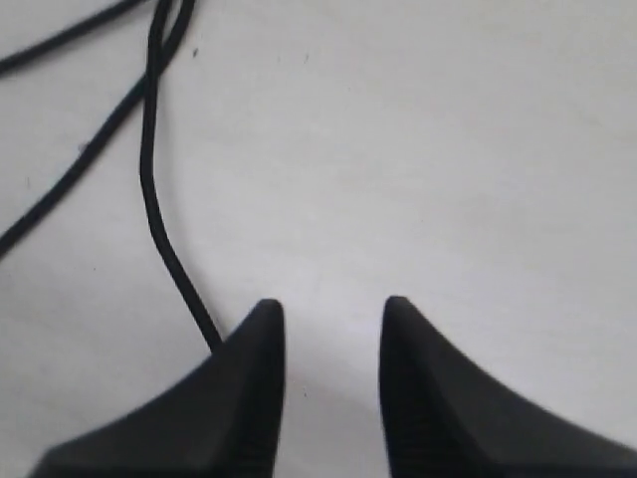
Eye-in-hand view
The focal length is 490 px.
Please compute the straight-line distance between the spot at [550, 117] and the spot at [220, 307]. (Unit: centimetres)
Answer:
20.8 centimetres.
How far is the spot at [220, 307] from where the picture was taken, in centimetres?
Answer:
24.8 centimetres.
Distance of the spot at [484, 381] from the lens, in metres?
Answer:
0.079 metres.
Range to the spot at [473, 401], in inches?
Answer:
2.8 inches.
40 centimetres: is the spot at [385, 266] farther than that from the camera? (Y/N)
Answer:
N.
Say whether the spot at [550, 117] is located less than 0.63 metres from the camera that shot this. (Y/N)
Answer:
Y.
